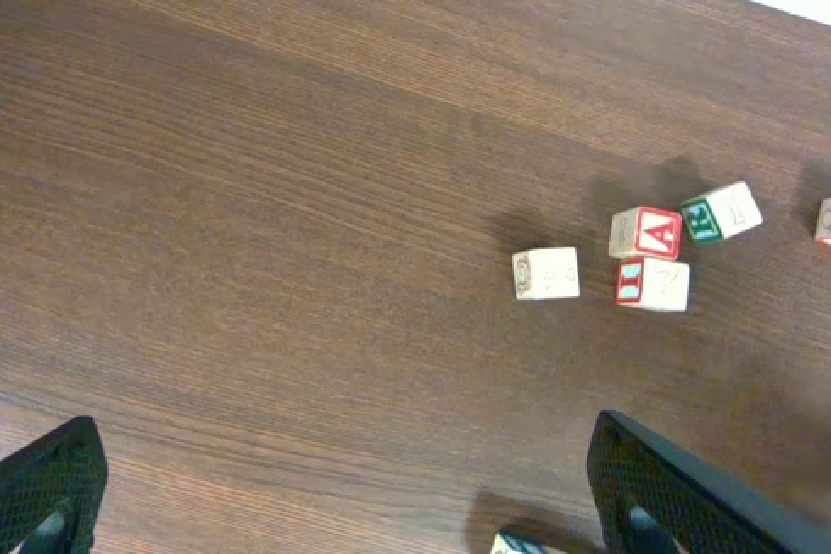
the cube at (546, 268) grasp width ... 38 millimetres
